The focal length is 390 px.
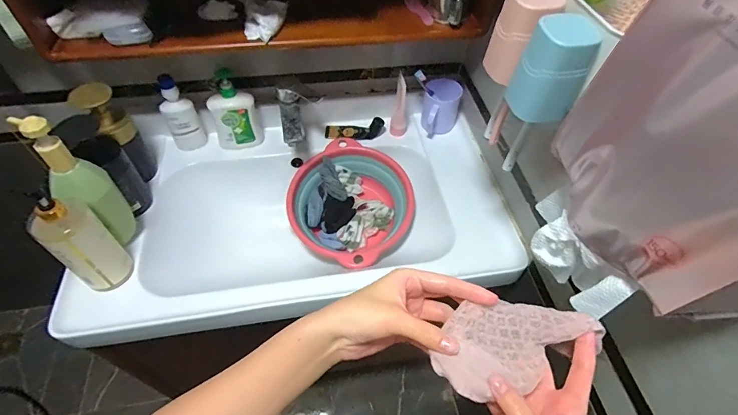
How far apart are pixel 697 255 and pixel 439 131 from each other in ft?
2.331

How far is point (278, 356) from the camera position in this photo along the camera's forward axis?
0.322m

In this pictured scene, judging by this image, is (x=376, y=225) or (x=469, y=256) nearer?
(x=469, y=256)

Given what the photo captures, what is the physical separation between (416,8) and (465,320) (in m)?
0.651

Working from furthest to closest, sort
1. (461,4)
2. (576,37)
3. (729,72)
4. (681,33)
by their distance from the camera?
(461,4) → (576,37) → (681,33) → (729,72)

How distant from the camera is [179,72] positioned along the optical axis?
883mm

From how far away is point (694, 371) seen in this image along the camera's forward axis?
0.426m

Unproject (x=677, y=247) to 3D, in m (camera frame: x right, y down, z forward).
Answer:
(0.222, 0.029, 0.280)

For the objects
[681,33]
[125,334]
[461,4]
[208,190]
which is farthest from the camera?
[208,190]

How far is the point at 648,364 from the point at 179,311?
2.279ft

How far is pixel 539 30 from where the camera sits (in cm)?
39.9

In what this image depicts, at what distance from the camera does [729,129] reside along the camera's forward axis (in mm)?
243

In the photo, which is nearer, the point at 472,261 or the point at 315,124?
the point at 472,261

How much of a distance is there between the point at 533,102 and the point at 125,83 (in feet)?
2.838

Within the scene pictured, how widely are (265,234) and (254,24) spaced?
50.1 centimetres

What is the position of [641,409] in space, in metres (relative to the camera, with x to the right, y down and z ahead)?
(0.355, 0.263, 0.506)

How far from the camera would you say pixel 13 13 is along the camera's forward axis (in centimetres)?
61.2

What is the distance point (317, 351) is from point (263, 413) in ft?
0.238

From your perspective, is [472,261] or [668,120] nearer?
[668,120]

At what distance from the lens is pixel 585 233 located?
362 mm

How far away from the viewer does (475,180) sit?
87.2 cm

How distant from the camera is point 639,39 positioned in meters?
0.309

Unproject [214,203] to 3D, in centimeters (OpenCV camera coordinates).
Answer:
(-37.4, -0.9, 93.9)
